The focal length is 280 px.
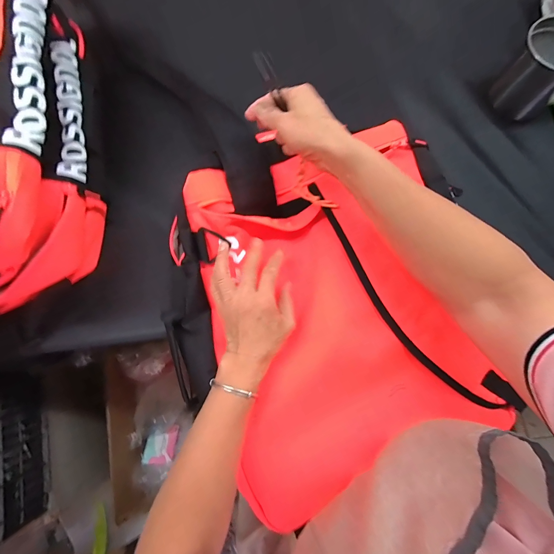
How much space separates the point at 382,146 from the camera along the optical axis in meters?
0.396

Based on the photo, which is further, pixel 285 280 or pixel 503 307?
pixel 285 280

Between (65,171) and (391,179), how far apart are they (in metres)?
0.403

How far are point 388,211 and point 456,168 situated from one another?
0.267 meters

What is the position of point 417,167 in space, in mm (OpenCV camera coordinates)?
(198, -154, 397)

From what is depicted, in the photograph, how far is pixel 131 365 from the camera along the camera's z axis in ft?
2.612

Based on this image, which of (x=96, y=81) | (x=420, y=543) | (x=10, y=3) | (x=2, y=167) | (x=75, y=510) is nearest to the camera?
(x=420, y=543)

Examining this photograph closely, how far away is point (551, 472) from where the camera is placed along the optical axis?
0.188m

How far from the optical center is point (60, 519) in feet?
3.106

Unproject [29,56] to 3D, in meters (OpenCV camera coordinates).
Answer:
(-0.290, -0.259, 0.329)

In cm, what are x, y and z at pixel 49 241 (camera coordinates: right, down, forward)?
(-28.4, -4.4, 35.0)

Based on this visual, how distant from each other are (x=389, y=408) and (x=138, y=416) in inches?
29.20

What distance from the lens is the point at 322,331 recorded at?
38.8cm

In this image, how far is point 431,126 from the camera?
1.546 ft

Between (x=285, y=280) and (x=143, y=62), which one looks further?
(x=143, y=62)

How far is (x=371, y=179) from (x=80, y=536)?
4.736 feet

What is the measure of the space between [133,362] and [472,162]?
90.7 centimetres

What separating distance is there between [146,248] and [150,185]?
0.340 ft

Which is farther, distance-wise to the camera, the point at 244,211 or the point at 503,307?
the point at 244,211

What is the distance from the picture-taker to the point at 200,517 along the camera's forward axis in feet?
0.880

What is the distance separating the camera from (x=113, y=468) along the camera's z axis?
0.752m

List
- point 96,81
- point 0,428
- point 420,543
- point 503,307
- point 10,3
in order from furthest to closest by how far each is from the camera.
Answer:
1. point 0,428
2. point 96,81
3. point 10,3
4. point 503,307
5. point 420,543

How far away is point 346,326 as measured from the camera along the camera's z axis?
0.385 metres
